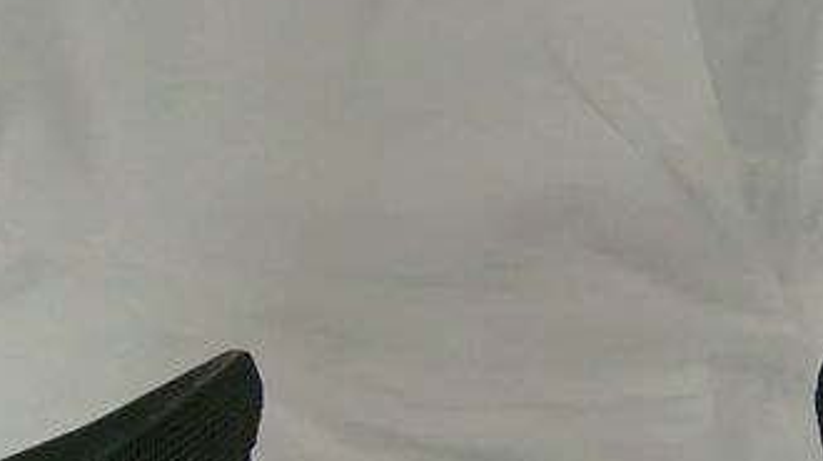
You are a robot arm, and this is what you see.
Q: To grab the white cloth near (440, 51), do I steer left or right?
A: Left.
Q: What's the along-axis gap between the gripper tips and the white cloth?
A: Roughly 11.5 centimetres.
